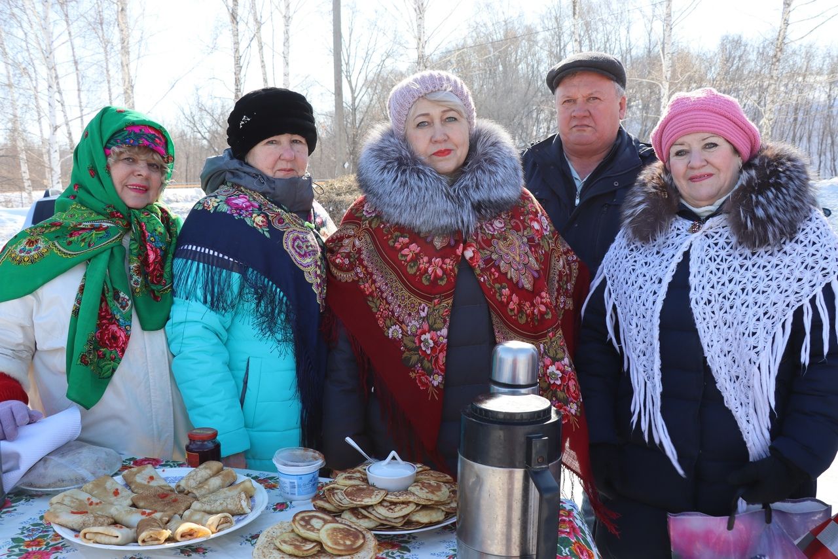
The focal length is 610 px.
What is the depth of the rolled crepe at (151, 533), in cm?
129.7
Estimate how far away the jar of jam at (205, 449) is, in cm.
169.6
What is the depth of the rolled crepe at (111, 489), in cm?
149.9
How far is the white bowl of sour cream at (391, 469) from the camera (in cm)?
144.4
